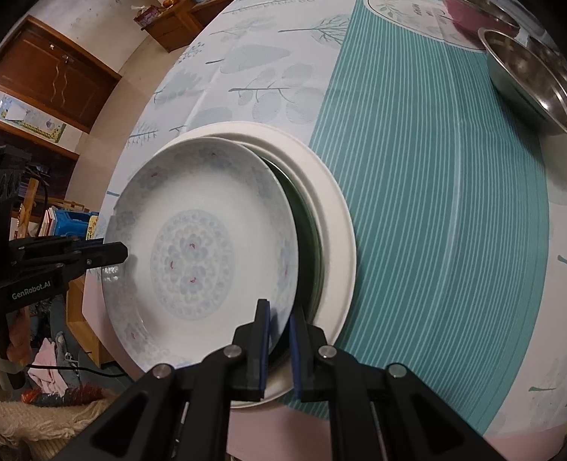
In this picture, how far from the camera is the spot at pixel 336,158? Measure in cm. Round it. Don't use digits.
Sixteen centimetres.
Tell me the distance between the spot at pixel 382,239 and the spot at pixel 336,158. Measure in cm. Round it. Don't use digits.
Seven centimetres.
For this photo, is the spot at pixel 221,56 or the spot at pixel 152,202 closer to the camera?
The spot at pixel 152,202.
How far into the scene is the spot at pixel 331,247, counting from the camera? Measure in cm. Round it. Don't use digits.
Thirteen centimetres.
